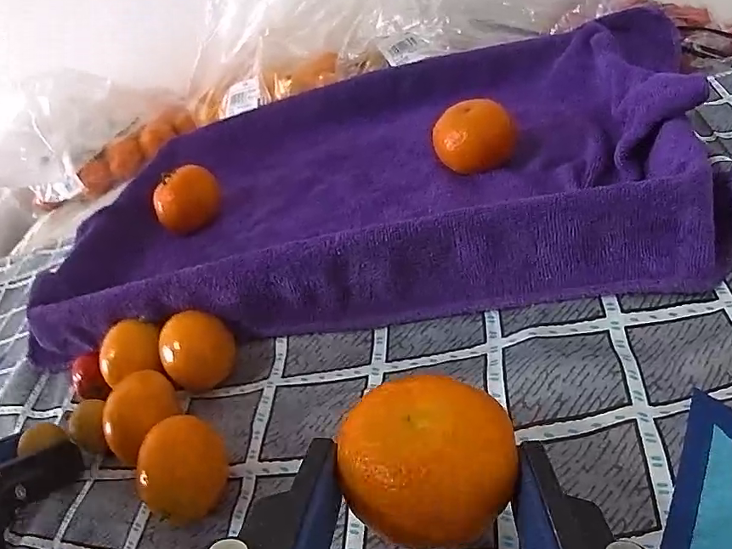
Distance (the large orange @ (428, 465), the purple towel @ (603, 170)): 172 mm
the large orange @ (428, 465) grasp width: 37 mm
